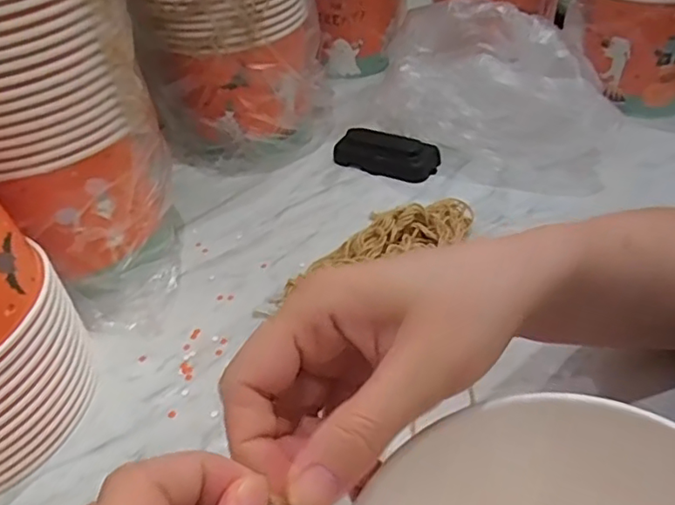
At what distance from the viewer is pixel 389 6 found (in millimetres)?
732

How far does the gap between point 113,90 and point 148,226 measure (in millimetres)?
114

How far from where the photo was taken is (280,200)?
583 millimetres

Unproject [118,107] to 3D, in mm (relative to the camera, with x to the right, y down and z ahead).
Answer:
(-158, -105, 433)

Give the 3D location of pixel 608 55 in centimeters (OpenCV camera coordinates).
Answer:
(28.4, -20.7, 60.3)

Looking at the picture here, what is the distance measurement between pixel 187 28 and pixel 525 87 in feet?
1.038

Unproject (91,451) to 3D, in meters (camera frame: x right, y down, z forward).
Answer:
(-0.158, 0.128, 0.399)

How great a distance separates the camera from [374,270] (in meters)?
0.219

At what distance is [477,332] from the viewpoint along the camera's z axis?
0.719ft

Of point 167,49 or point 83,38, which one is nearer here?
point 83,38

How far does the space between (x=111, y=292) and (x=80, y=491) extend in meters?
0.155

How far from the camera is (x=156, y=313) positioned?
1.592 ft

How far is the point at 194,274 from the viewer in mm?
518

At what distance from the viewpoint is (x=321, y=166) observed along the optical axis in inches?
24.65

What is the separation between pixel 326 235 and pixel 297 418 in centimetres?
30.5

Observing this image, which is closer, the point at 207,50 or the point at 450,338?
the point at 450,338

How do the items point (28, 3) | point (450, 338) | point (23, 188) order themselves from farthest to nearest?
point (23, 188), point (28, 3), point (450, 338)

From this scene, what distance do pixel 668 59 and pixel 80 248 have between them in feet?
1.871

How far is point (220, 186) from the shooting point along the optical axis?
615 mm

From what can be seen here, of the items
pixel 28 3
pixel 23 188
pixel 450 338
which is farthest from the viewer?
pixel 23 188

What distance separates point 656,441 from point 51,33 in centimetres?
40.4

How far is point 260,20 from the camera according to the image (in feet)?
1.754

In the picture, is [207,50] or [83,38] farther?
[207,50]
